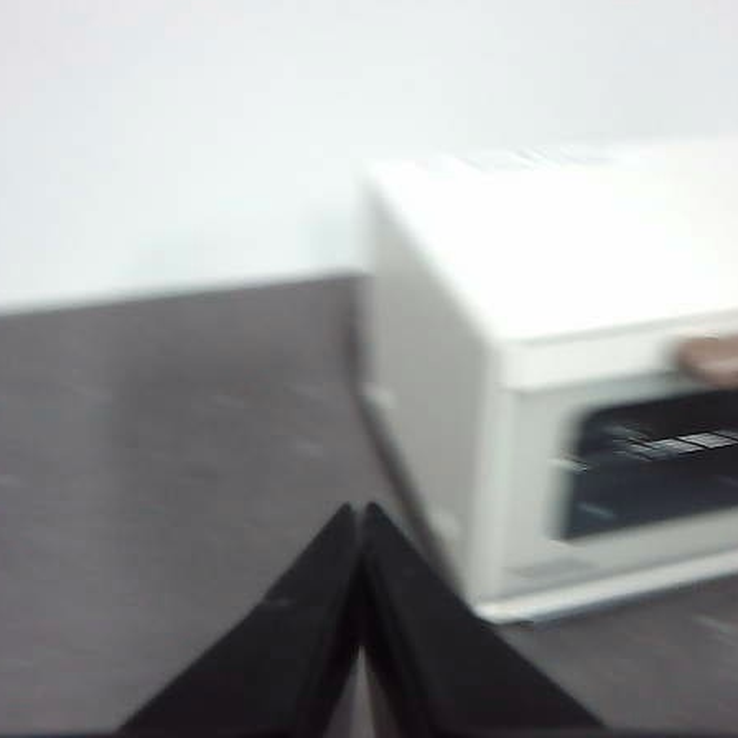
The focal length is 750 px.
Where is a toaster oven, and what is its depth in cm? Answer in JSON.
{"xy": [621, 335], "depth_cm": 31.5}
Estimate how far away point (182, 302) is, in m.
0.743
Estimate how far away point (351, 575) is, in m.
0.102
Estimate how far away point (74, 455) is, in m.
0.547
